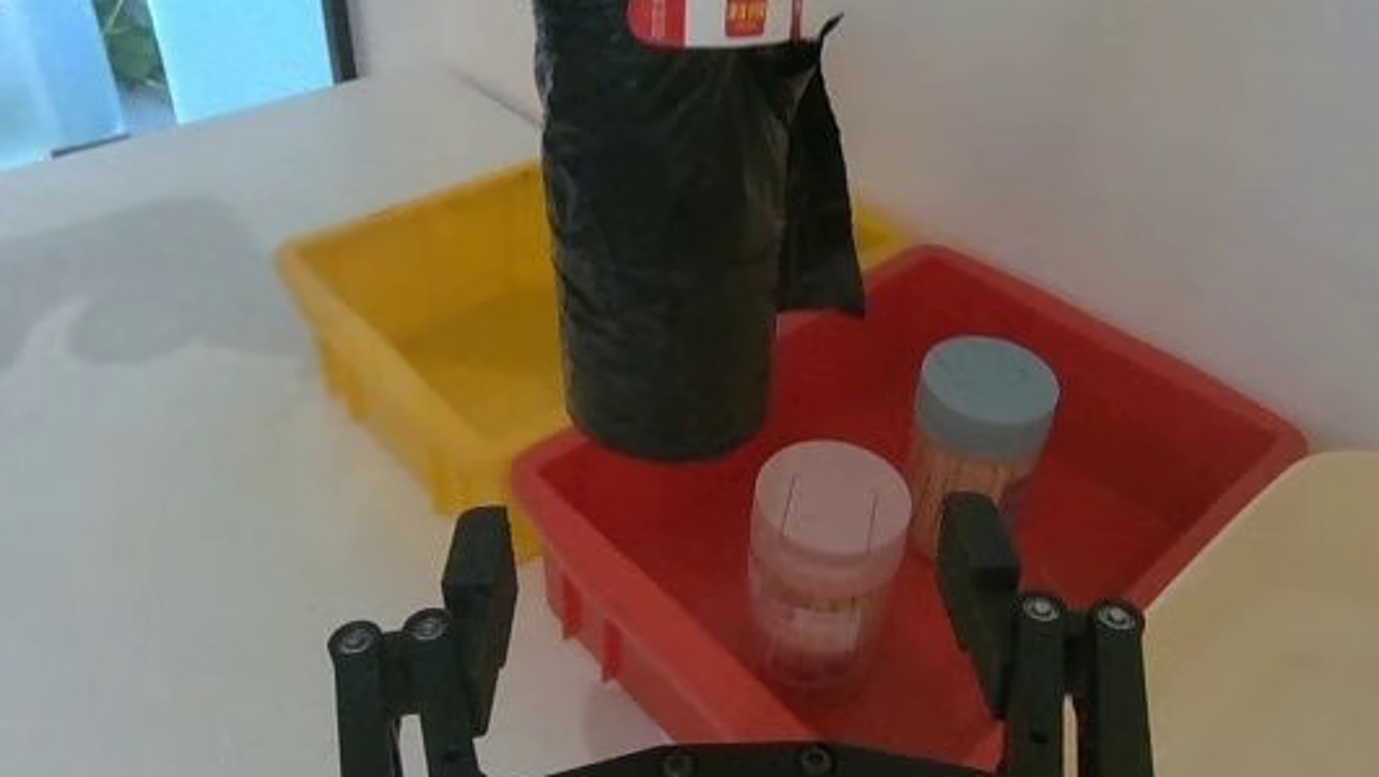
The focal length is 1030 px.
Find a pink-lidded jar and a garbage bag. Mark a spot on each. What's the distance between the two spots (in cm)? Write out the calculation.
Pink-lidded jar: at (829, 502), depth: about 32.2 cm
Garbage bag: at (697, 201), depth: about 17.6 cm
Difference in the image plane: about 9.1 cm
Depth difference = 32.2 - 17.6 = 14.6 cm
Straight-line distance = sqrt(difference in the image plane^2 + depth difference^2) = sqrt(9.1^2 + 14.6^2) = 17.2 cm
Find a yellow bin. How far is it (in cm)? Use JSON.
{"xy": [427, 300], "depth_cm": 51.5}
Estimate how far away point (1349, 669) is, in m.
0.37
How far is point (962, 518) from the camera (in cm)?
16.3
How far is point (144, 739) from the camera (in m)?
0.34
